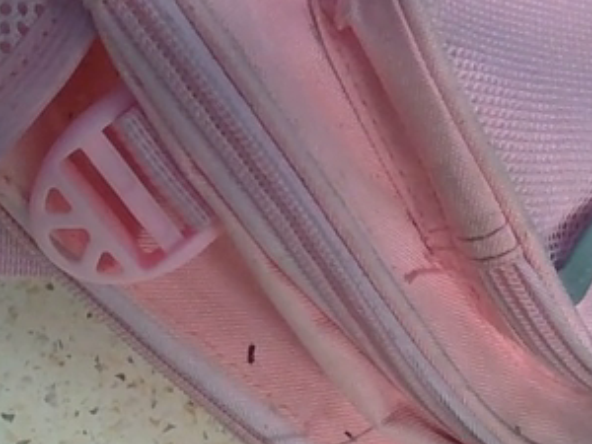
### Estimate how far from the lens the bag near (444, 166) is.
Roughly 14.8 cm from the viewpoint.

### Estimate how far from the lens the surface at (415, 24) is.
Roughly 14.2 cm from the viewpoint.

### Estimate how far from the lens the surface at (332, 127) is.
Roughly 14.2 cm from the viewpoint.

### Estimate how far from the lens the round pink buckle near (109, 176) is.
Roughly 13.1 cm from the viewpoint.

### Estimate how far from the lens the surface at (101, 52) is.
Roughly 12.9 cm from the viewpoint.

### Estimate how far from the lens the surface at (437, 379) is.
Roughly 15.6 cm from the viewpoint.

